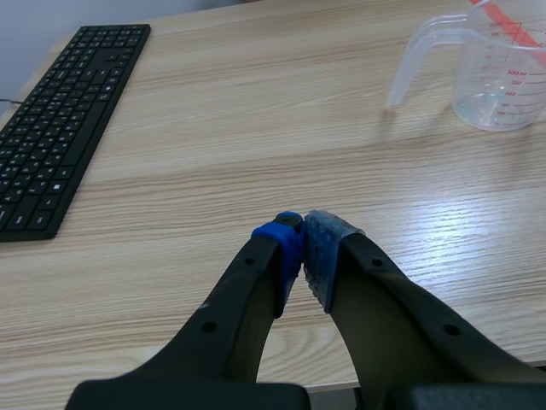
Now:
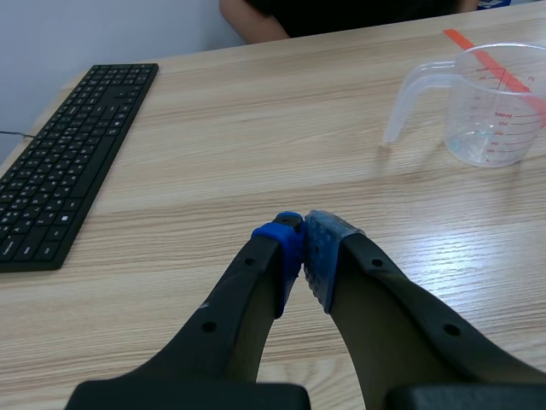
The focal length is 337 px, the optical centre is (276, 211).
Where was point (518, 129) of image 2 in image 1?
[532, 89]
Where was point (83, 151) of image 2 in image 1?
[73, 117]
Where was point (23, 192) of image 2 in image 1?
[12, 160]
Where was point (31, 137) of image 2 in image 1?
[19, 104]
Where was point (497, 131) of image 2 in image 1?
[509, 92]
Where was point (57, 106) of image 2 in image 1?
[45, 70]
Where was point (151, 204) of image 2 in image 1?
[146, 172]
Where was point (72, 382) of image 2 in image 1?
[72, 350]
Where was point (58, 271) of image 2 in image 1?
[52, 240]
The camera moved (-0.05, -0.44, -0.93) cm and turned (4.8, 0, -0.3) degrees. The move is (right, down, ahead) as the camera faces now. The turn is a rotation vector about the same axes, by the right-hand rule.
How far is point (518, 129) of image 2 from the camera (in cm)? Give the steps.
Same point in image 1: (532, 89)
Lens distortion: small
Corrected for the turn = (532, 89) rotated by (-4.8, 0, 0.3) degrees = (526, 121)
Disparity in x = 526 - 518 = 8 px, too small to triangulate
Depth by eye ≈ 27.6 cm
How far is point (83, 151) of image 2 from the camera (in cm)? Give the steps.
Same point in image 1: (73, 117)
Lens distortion: small
Corrected for the turn = (73, 117) rotated by (-4.8, 0, 0.3) degrees = (77, 146)
Disparity in x = 77 - 83 = -6 px, too small to triangulate
Depth by eye ≈ 39.6 cm
